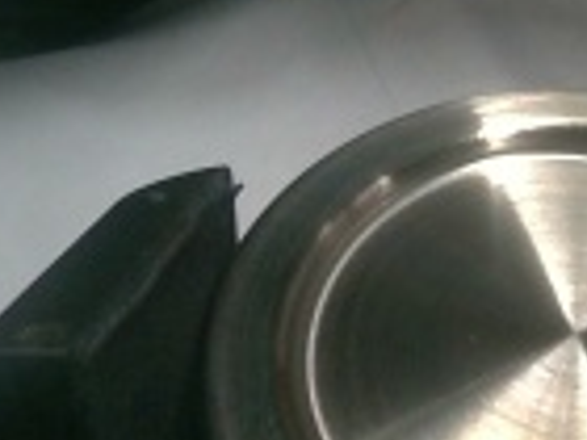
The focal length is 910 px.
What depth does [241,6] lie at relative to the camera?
225 mm

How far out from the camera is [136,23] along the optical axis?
0.23 meters

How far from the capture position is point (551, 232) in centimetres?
8.3

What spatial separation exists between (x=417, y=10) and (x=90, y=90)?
7.6 cm

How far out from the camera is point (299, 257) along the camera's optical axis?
0.09 metres

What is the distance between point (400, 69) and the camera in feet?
0.66

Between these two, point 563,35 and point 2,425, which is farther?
point 563,35

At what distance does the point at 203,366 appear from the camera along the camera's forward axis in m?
0.08

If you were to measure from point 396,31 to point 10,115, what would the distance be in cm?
8.7

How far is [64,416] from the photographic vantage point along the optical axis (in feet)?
0.23

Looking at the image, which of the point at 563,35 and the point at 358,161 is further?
the point at 563,35

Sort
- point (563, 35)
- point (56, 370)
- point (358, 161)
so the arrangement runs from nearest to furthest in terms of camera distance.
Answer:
point (56, 370) → point (358, 161) → point (563, 35)

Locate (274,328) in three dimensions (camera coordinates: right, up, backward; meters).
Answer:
(-0.001, -0.009, -0.082)

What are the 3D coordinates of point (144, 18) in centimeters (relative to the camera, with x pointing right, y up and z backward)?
(-3.4, 4.9, -22.9)

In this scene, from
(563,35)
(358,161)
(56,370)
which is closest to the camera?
(56,370)

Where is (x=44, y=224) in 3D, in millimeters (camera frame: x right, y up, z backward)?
(-48, 0, -195)

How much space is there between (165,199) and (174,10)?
0.489ft

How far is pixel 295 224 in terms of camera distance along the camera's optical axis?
3.48 inches

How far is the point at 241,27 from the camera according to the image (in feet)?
0.72
